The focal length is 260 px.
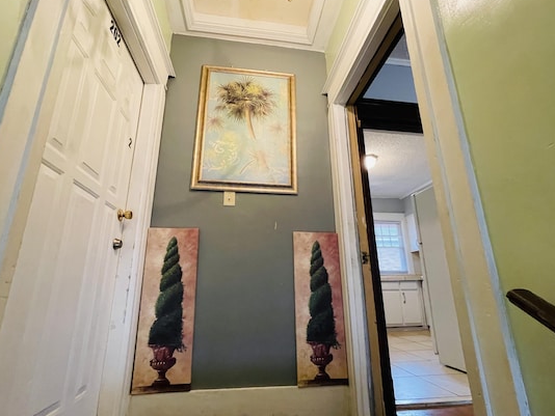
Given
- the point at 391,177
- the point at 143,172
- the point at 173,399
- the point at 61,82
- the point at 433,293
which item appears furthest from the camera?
the point at 391,177

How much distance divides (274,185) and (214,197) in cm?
41

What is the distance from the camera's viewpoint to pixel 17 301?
29.9 inches

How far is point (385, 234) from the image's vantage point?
5.70 metres

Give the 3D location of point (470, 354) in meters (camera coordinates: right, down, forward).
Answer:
(0.49, 0.37, 0.65)

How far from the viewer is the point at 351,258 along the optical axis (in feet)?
5.14

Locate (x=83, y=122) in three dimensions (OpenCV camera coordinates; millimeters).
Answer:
(-804, -350, 1075)

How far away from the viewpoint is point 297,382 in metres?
1.43

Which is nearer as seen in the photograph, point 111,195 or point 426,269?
point 111,195

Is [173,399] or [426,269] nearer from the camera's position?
[173,399]

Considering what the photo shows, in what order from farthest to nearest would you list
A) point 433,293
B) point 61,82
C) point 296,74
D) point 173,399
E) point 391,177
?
1. point 391,177
2. point 433,293
3. point 296,74
4. point 173,399
5. point 61,82

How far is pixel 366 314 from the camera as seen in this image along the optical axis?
4.92 ft

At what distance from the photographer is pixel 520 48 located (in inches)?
23.9

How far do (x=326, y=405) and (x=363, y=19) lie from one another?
6.99 feet

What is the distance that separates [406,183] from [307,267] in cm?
415

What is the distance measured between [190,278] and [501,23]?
1.62 meters

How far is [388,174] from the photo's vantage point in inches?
182

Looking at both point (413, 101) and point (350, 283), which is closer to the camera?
point (350, 283)

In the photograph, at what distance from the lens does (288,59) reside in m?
2.12

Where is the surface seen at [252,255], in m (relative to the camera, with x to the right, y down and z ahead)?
(-0.16, 0.31, 1.62)

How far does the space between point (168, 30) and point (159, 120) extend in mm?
746

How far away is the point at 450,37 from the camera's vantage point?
80cm

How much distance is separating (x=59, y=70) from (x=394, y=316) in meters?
5.23
